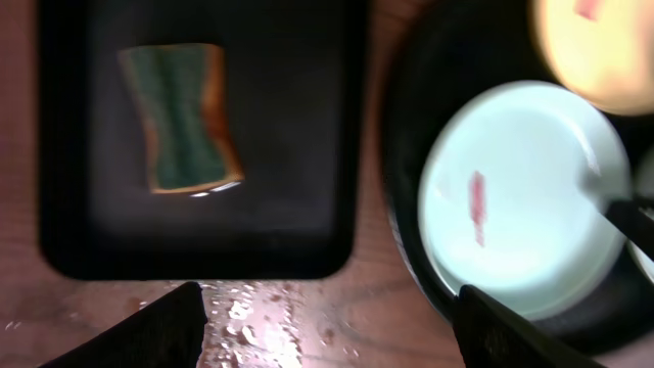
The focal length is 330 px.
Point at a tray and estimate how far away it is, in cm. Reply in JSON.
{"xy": [269, 229], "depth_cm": 24.8}
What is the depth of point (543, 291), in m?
0.28
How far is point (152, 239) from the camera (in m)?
0.23
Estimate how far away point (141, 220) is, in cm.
23.2
